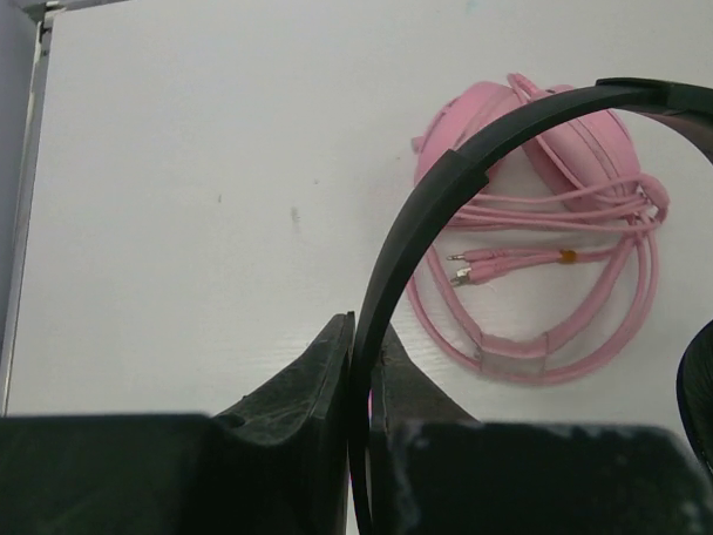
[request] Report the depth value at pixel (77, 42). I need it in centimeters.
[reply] 55.0 centimeters
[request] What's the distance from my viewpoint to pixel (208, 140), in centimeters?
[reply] 48.8 centimeters
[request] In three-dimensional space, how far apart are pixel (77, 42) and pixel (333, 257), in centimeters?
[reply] 37.7 centimeters
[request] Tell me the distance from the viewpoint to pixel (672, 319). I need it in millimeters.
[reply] 370 millimeters
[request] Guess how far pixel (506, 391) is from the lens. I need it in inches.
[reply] 15.0 inches
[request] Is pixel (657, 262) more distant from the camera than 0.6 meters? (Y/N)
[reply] N
